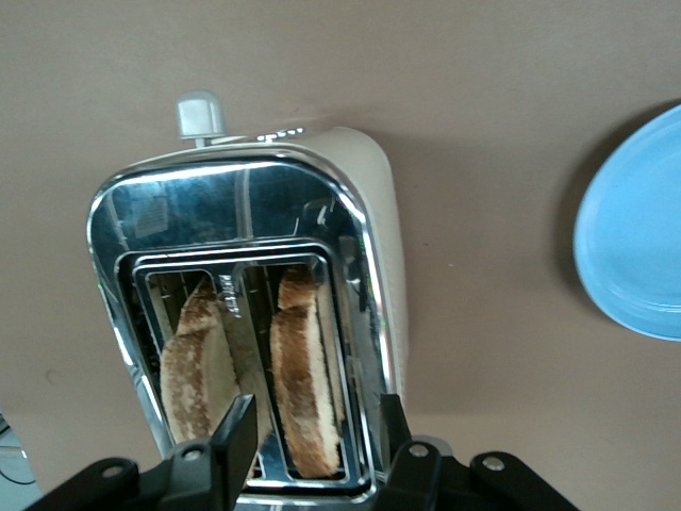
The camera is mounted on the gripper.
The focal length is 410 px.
Q1. For this image, determine the depth of the spot at [348, 393]. Tell me briefly.
A1. The depth is 21.8 cm.

Q2. Work out how far the spot at [123, 468] is from the camera's viewpoint. Tell me briefly.
A2. It's 10.7 cm away.

Q3. the depth at the spot at [581, 345]? Tell me briefly.
A3. Maybe 38.3 cm.

Q4. Let me know the depth of the spot at [515, 79]. Tell me briefly.
A4. About 31.4 cm from the camera.

Q5. In this image, which is closer: the spot at [625, 470] or the spot at [50, 33]? Tell me briefly.
A5. The spot at [50, 33], it seems.

Q6. What is the direct line distance between the spot at [625, 470] and the spot at [348, 393]? Tell me briefly.
A6. The distance is about 38.6 cm.

